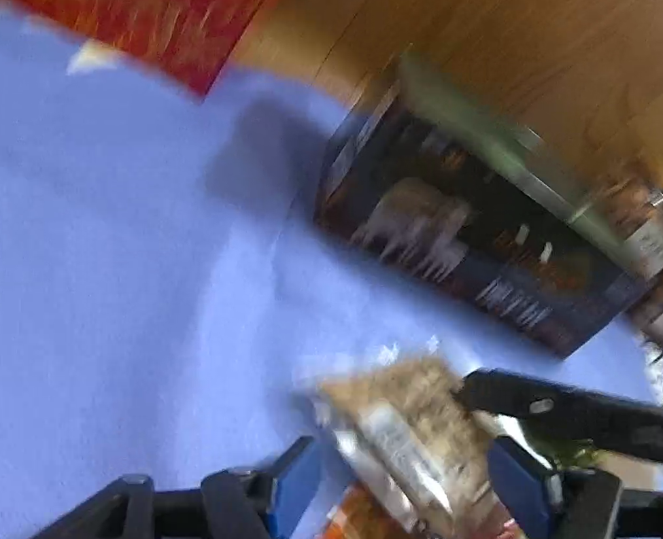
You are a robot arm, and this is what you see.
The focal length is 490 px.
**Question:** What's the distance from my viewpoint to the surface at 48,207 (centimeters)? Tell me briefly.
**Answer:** The surface at 48,207 sits about 16.2 cm away.

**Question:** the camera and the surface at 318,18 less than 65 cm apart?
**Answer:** Yes

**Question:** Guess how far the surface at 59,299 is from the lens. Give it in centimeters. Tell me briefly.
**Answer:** It's about 14.3 cm away.

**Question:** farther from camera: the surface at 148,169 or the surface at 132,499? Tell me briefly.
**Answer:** That would be the surface at 148,169.

